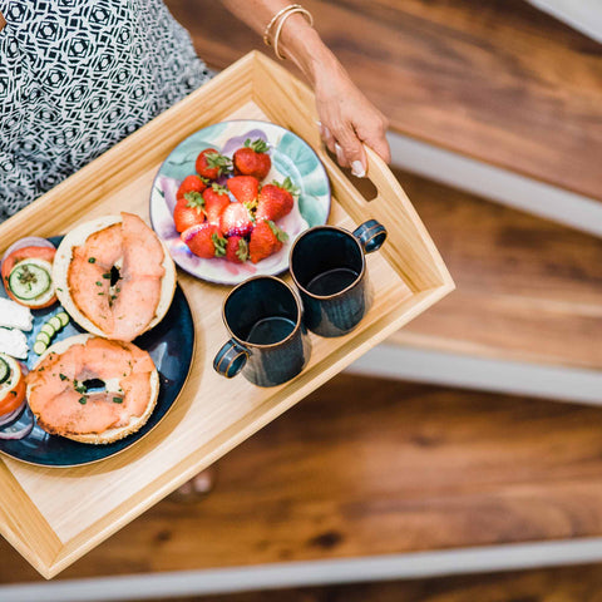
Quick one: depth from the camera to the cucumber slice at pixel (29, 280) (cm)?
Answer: 101.6 cm
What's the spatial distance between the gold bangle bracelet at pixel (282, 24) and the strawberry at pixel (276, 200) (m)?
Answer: 0.186 m
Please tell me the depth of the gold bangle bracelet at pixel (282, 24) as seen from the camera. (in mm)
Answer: 1056 mm
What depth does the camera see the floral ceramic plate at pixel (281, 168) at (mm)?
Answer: 1078 mm
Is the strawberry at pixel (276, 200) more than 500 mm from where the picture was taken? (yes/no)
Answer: Yes
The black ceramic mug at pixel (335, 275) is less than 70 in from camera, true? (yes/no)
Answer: Yes
